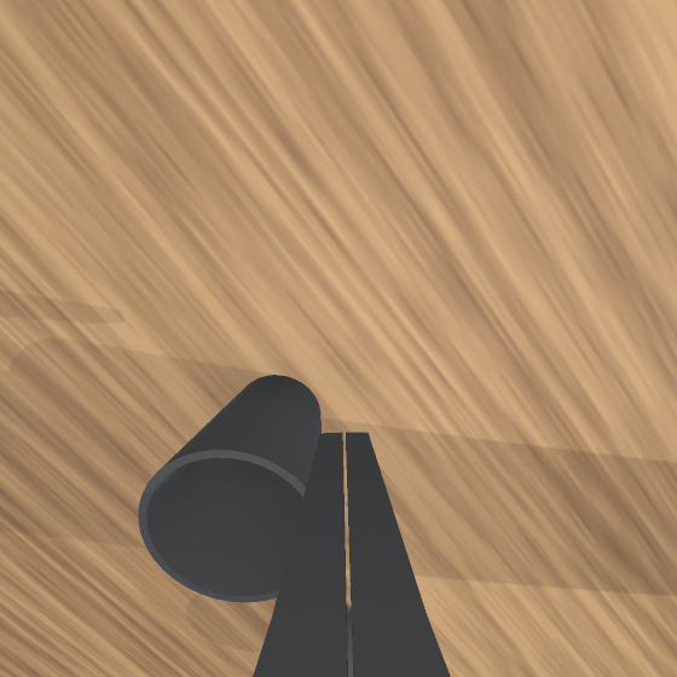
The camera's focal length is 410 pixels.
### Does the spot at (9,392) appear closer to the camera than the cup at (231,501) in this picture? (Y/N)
N

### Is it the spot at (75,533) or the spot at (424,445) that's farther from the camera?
Farther: the spot at (75,533)

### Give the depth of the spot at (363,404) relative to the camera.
About 21.6 centimetres.

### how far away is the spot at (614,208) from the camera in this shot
I'd say 17.9 centimetres.

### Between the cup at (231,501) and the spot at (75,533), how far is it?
About 14.4 centimetres, straight-line.

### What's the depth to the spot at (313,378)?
That's 21.3 centimetres.

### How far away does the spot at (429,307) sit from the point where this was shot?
About 19.8 centimetres.

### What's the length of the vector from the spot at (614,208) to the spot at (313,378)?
15.9 centimetres or so.

